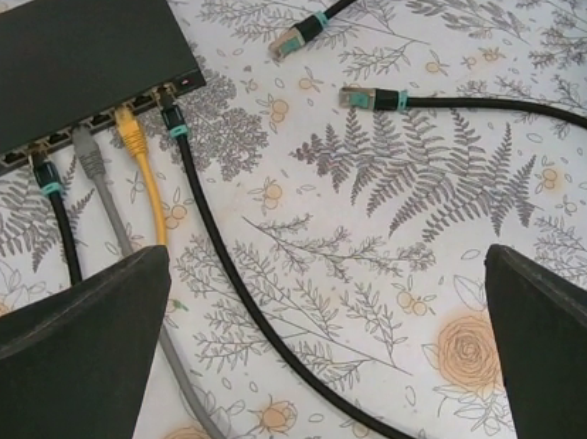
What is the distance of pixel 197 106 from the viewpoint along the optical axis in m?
0.376

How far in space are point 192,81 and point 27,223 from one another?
5.41 inches

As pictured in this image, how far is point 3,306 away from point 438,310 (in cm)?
26.1

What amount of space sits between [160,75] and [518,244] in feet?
0.814

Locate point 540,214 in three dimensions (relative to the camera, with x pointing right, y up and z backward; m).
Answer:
(0.155, 0.003, -0.340)

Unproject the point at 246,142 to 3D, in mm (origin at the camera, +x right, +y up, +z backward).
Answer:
(-31, 51, -367)

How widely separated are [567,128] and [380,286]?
0.165 m

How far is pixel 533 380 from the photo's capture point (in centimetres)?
11.1

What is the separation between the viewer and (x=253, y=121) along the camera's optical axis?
37.1 cm

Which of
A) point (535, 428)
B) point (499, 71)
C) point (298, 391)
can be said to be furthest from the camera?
point (499, 71)

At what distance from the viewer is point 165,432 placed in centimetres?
32.3

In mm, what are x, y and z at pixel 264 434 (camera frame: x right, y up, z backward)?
(-16, -120, -319)

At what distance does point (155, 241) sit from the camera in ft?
1.157

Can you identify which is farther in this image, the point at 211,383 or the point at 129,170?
the point at 129,170

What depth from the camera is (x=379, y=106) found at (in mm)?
361

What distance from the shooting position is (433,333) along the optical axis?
0.326m

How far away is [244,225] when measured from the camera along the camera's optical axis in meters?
0.352

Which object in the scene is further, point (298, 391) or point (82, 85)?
point (82, 85)

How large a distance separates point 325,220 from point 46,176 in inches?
6.86

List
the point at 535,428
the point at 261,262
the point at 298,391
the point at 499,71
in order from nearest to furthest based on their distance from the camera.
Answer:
the point at 535,428 < the point at 298,391 < the point at 261,262 < the point at 499,71

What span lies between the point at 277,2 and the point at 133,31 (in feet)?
0.337

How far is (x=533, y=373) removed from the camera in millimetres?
111
